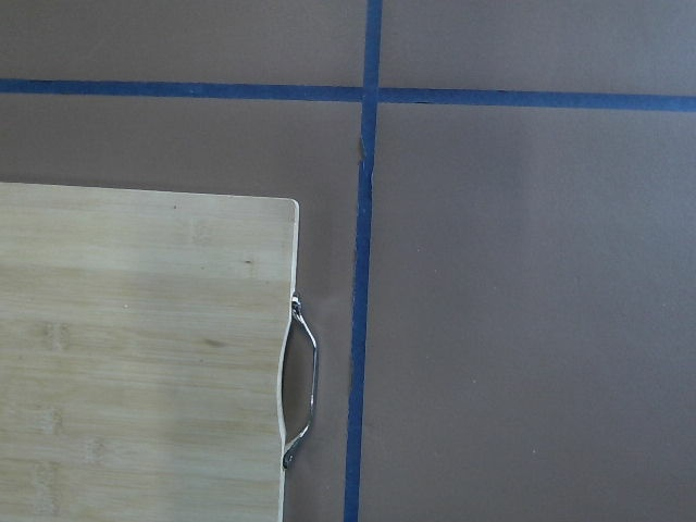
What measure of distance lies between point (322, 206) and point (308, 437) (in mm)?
160

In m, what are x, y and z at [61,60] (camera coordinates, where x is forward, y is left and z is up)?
(0.354, 0.203, 0.141)

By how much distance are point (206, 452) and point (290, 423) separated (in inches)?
2.34

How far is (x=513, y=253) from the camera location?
0.343 meters

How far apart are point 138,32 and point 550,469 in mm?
417

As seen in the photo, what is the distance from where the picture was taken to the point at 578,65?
340 mm

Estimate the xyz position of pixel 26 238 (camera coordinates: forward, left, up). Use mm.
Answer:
(342, 220, 14)

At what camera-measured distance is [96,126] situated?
35.3 cm

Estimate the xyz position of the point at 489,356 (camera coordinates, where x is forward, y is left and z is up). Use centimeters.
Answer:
(34.3, -9.7, -6.6)

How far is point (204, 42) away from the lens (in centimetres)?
35.0

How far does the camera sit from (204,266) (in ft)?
1.107

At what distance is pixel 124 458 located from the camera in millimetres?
339

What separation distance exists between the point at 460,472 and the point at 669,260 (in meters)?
0.202

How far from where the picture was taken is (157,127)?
35.1cm

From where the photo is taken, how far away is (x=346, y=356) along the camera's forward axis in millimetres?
346

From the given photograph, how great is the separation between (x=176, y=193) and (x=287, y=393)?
0.522ft

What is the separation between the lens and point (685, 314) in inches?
13.32

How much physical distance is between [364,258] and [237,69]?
159mm
